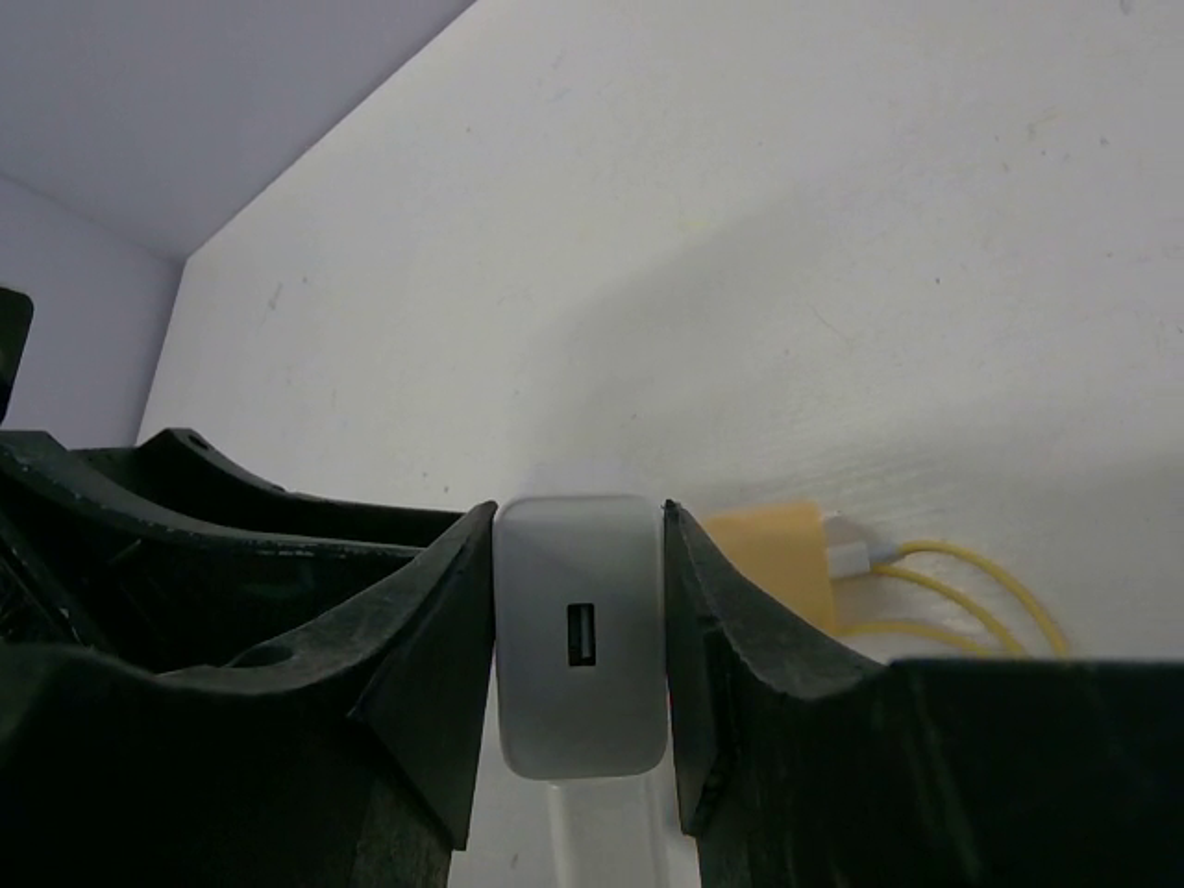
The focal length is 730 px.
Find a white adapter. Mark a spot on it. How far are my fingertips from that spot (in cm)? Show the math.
Where the fingertips would meet: at (581, 530), depth ≈ 14.9 cm
White adapter: at (578, 559), depth ≈ 13.3 cm
Ahead = object depth - fingertip depth = 13.3 - 14.9 = -1.6 cm
Right of the fingertips ≈ 0.0 cm
Down from the fingertips ≈ 0.3 cm
Total distance = sqrt(ahead^2 + right^2 + down^2) = sqrt((-1.6)^2 + 0.0^2 + 0.3^2) = 1.6 cm
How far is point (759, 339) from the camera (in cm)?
29.0
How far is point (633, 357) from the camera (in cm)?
33.1
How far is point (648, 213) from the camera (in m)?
0.358
